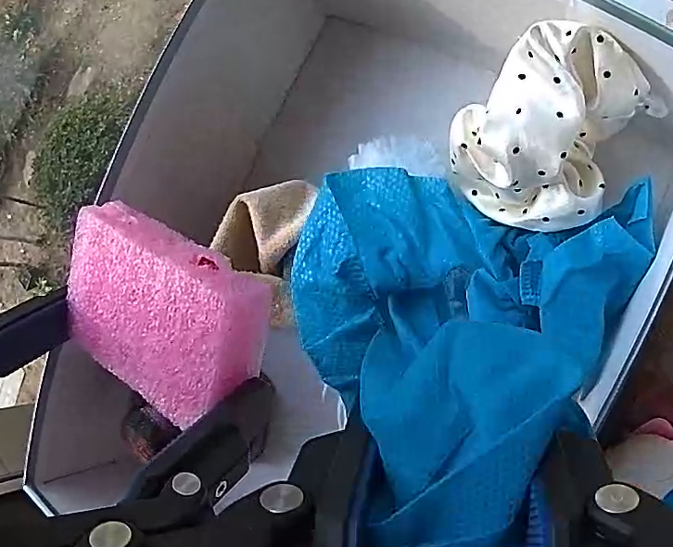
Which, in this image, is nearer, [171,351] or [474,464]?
[474,464]

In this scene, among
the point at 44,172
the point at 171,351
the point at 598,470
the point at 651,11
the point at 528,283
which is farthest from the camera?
the point at 44,172

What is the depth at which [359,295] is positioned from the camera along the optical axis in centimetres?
11.8

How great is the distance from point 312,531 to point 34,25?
1935 mm

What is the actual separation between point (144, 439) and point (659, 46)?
0.257m

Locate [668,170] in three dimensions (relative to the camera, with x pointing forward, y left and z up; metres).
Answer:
(0.220, -0.146, 0.046)

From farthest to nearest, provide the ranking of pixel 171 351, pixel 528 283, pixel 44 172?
pixel 44 172
pixel 528 283
pixel 171 351

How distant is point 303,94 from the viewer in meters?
0.296

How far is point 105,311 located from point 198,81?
0.117 meters

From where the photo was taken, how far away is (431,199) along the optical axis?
11.4cm

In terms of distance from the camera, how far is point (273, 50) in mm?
270

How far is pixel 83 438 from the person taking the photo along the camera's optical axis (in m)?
0.269

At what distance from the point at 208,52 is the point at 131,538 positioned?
20.6cm

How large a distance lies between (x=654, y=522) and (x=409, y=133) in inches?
9.09

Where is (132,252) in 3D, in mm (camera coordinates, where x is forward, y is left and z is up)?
(159, 60, 5)

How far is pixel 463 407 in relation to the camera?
0.091 meters

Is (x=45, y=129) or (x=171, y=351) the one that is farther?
(x=45, y=129)

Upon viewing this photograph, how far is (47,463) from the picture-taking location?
0.814 ft

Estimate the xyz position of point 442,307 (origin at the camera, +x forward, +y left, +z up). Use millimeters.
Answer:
(116, -22, -7)

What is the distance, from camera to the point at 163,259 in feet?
0.507

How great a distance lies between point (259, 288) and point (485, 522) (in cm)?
9.2

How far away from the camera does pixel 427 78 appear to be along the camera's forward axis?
26.8cm

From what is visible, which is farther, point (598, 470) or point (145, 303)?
point (145, 303)
